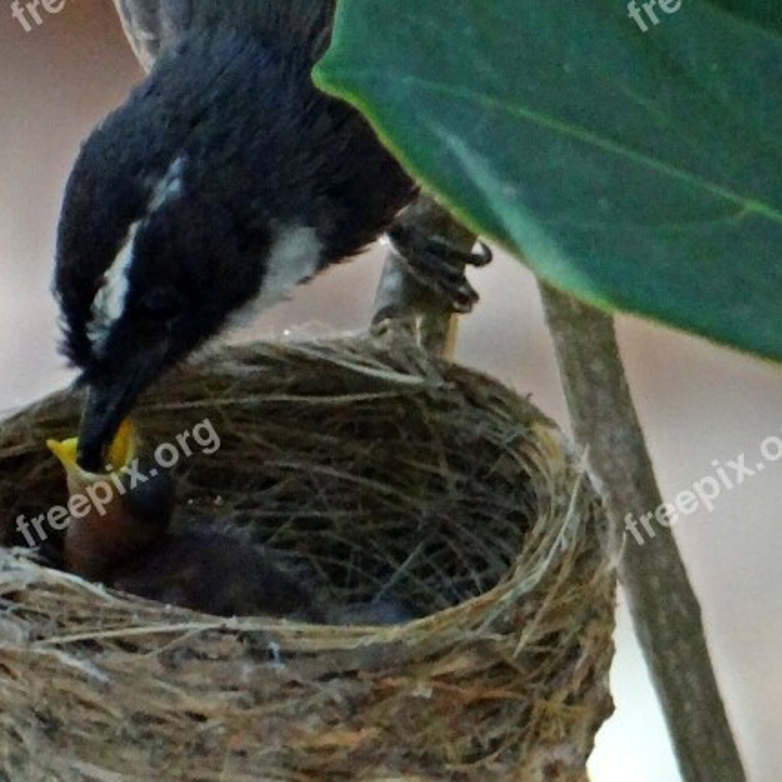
(1) For this photo, is the baby bird near [164, 551] or the cup-shaped nest near [266, 708] closer to the camera?
Solution: The cup-shaped nest is nearer.
